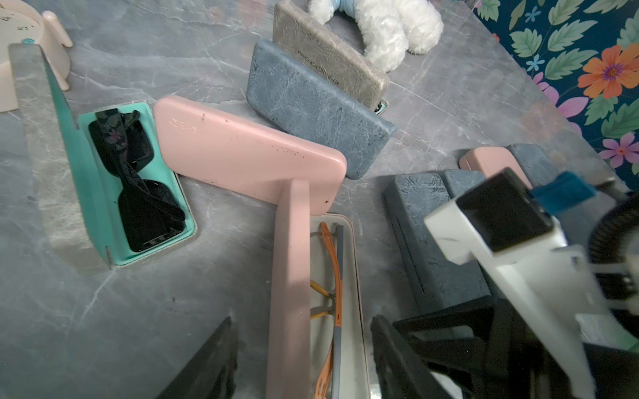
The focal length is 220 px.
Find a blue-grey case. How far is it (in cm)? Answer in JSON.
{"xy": [294, 97], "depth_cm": 22.9}
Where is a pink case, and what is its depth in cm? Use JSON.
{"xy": [218, 148], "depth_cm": 19.0}
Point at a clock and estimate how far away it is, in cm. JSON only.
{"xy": [50, 36], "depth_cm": 23.6}
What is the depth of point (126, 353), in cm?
16.7
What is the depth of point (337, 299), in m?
0.196
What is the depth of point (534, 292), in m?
0.099
